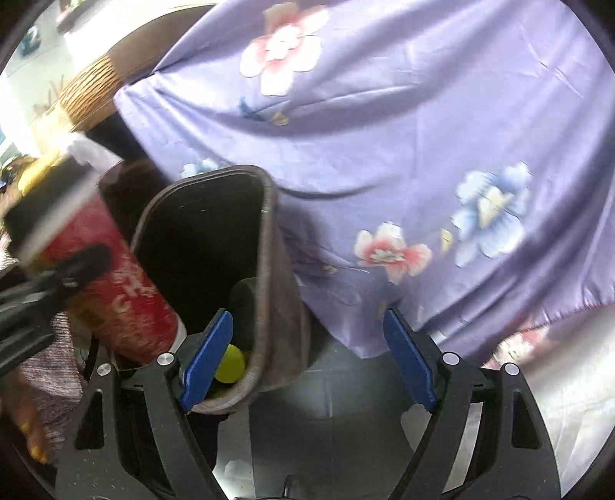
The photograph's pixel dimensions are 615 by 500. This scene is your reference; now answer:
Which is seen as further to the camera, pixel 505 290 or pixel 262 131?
pixel 262 131

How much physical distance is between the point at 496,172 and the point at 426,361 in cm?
23.5

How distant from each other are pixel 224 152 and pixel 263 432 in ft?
2.459

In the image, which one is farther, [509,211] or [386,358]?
[386,358]

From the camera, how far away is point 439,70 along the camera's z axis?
0.563 feet

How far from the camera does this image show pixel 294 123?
33.2 centimetres

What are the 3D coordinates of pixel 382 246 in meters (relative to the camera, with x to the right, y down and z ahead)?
(0.125, -0.004, 0.386)

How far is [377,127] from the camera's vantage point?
0.290 m

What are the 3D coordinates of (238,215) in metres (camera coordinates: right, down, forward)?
(-0.114, -0.055, 0.370)

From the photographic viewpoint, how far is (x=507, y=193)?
0.180m

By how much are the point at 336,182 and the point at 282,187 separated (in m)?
0.110

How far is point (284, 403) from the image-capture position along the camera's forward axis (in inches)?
23.28

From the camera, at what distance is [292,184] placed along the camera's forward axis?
1.406 feet

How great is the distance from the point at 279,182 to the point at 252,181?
0.451 ft

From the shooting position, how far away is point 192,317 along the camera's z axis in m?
0.370

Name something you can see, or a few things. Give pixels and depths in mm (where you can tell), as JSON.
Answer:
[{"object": "floor", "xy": [346, 404], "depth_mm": 572}, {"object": "purple floral cloth", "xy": [404, 154], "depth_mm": 294}, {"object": "yellow-green ball", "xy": [230, 364]}, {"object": "grey trash bin", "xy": [269, 269], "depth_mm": 216}, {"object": "wicker basket", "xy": [92, 92]}]

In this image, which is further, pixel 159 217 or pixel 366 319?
pixel 366 319

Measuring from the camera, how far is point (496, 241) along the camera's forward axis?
181mm
